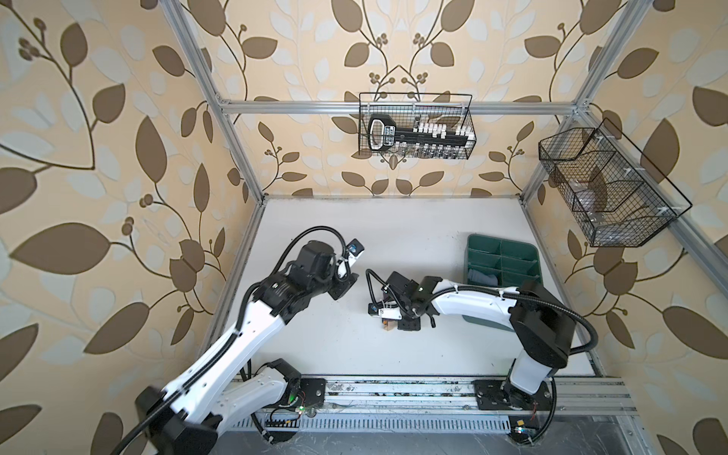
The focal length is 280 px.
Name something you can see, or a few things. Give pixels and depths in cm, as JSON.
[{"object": "black socket set holder", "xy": [423, 138], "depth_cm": 84.3}, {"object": "aluminium base rail", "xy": [587, 403], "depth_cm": 74.8}]
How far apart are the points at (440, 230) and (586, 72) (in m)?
0.676
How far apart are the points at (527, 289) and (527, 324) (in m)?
0.064
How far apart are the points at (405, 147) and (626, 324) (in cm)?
79.9
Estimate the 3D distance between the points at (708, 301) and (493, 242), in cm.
49.9
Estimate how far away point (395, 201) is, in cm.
122.1
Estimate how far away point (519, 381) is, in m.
0.619
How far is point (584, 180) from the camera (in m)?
0.844
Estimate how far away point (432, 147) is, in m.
0.882
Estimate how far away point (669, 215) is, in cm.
61.6
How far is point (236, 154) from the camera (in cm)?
106.5
